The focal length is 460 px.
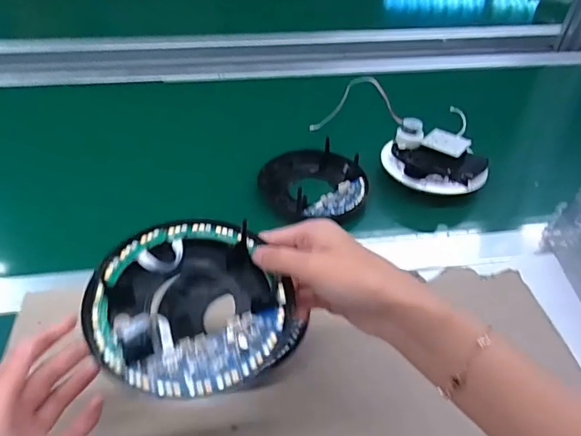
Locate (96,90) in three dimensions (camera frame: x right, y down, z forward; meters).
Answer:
(-0.317, -0.208, 0.758)

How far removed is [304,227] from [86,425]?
19.2 cm

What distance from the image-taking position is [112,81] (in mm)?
766

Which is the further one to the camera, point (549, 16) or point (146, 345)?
point (549, 16)

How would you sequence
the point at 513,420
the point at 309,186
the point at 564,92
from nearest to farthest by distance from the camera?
the point at 513,420, the point at 309,186, the point at 564,92

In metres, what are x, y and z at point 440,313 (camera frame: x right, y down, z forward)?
(0.086, 0.055, 0.264)

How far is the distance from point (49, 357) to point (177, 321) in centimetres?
12.8

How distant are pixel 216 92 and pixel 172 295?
0.408 metres

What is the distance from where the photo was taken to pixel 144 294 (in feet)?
1.008

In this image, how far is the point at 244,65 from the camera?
852 millimetres

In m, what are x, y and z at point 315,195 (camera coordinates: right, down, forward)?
(0.028, -0.025, 0.524)

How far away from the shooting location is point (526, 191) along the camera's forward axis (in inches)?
42.47

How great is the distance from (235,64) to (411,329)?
69.9cm

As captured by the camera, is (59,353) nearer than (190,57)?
Yes

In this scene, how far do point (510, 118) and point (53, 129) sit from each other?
0.935 m

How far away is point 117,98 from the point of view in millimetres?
756

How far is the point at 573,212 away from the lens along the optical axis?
463 millimetres

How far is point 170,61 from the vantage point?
83.7cm

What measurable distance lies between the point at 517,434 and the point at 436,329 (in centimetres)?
7.0

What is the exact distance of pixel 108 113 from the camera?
2.490ft

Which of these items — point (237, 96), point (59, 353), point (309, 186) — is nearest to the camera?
point (59, 353)

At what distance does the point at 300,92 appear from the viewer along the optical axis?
2.282 ft
